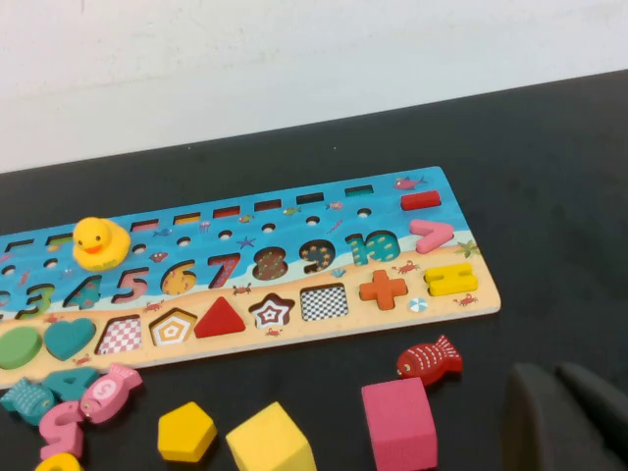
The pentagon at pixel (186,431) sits 0.353 meters from the camera.
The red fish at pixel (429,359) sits 0.369 meters from the camera.
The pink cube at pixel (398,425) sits 0.300 meters from the camera.
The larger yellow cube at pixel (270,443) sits 0.313 meters from the camera.
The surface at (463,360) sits 0.382 meters from the camera.
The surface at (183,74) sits 0.637 meters from the camera.
